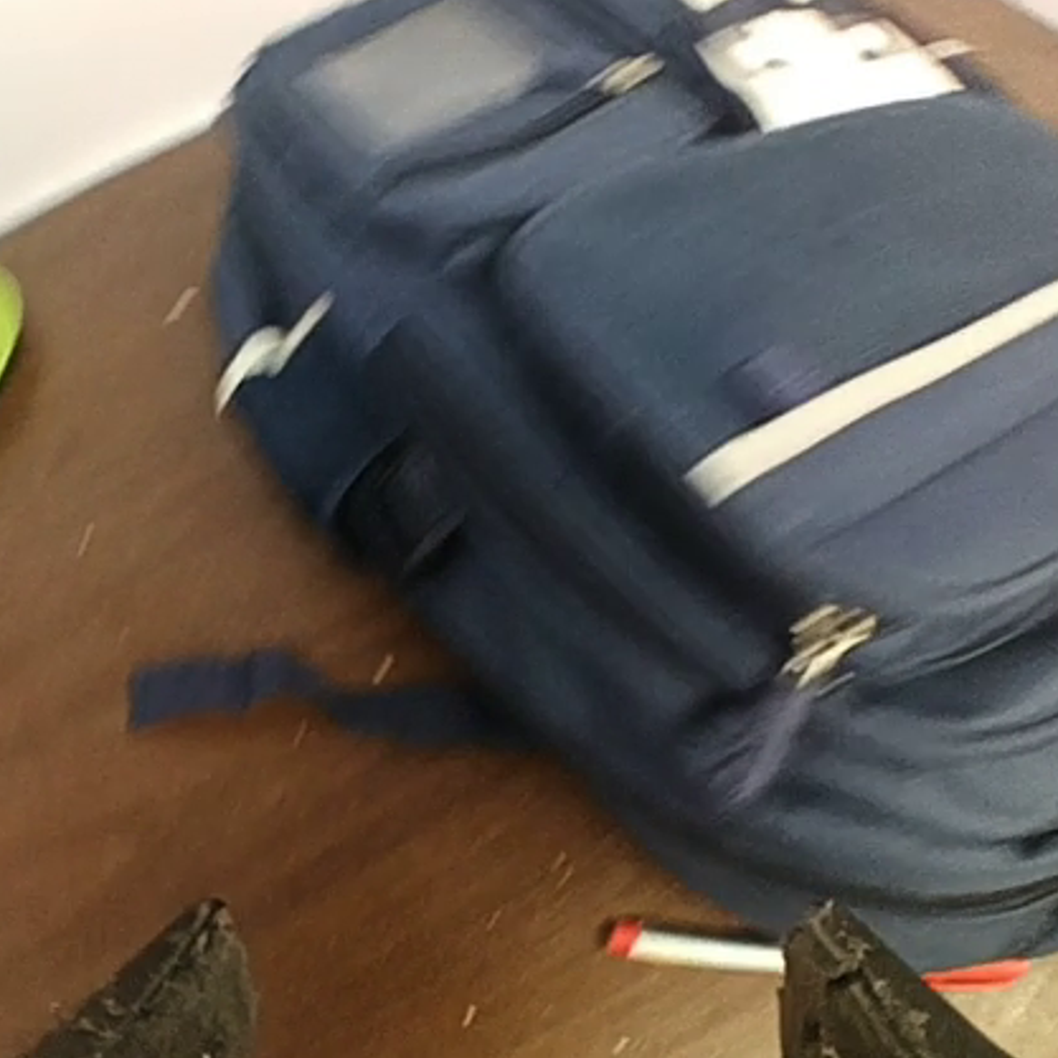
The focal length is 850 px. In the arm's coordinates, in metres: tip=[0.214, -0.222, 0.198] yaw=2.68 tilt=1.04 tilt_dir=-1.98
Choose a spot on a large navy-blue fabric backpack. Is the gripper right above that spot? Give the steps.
Large navy-blue fabric backpack: at (815, 445)
Spot straight below the gripper: (561, 1003)
Offset right in the image ≈ 0.059 m
Offset up in the image ≈ 0.096 m
Image right, in the arm's axes = (cos(yaw), sin(yaw)) = (cos(2.68), sin(2.68)) = (-0.895, 0.445)
Image up, in the arm's axes = (-sin(yaw), cos(yaw)) = (-0.445, -0.895)
Move = offset right × image right + offset up × image up = 0.059 × (-0.895, 0.445) + 0.096 × (-0.445, -0.895) = (-0.096, -0.060) m
New position = tip + move = (0.214, -0.222) + (-0.096, -0.060) = (0.118, -0.282) m
Distance to move = √((-0.096)² + (-0.060)²) = 0.113 m
Lined up (within 0.02 m)? 0.113 ≥ 0.02, so no
